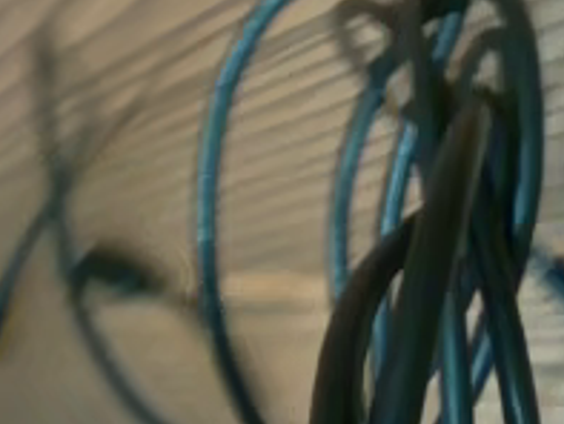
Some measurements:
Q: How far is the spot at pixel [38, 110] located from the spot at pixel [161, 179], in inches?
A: 2.8 inches
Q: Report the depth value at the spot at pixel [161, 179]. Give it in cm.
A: 36.5 centimetres
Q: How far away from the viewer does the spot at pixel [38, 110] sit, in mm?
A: 399 millimetres
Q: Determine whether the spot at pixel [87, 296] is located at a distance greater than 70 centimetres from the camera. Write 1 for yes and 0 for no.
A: 0
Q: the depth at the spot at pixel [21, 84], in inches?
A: 15.9 inches
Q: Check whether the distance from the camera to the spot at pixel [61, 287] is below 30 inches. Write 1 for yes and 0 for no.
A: 1
